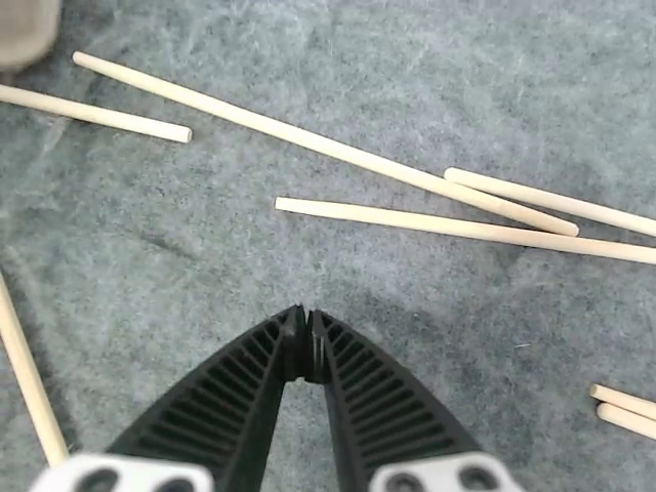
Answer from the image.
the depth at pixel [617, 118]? 18.2 cm.
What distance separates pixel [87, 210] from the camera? 16.5 cm.
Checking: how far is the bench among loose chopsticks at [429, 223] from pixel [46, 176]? 13.9 cm.
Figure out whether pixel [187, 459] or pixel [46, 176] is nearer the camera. Pixel [187, 459].
